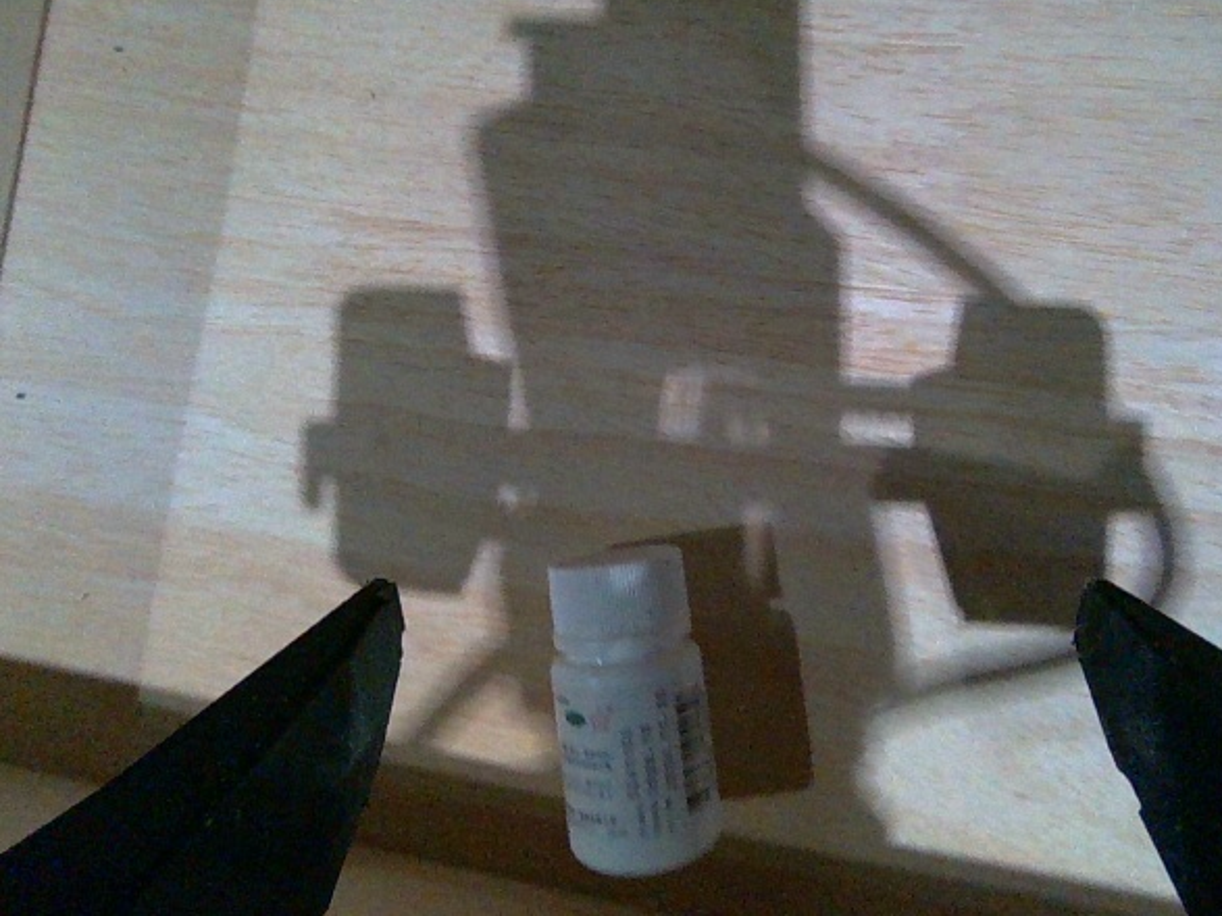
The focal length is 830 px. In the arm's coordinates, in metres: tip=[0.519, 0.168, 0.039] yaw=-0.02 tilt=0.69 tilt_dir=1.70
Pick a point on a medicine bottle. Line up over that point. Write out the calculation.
Medicine bottle: pixel (627, 717)
Going straight down, the gripper lands at: (746, 589)
Gap right in the picture: about -0.021 m
Gap up in the picture: about -0.022 m
Picture right, in the arm's axes = (cos(yaw), sin(yaw)) = (cos(-0.02), sin(-0.02)) = (1.000, -0.020)
Picture up, in the arm's axes = (-sin(yaw), cos(yaw)) = (0.020, 1.000)
Move = gap right * picture right + gap up * picture up = -0.021 * (1.000, -0.020) + (-0.022) * (0.020, 1.000) = (-0.021, -0.022) m
Goal = tip + move = (0.519, 0.168) + (-0.021, -0.022) = (0.498, 0.146) m
Distance to move = sqrt((-0.021)^2 + (-0.022)^2) = 0.030 m
Lined up before moving (within 0.02 m)? 0.030 >= 0.02, so no
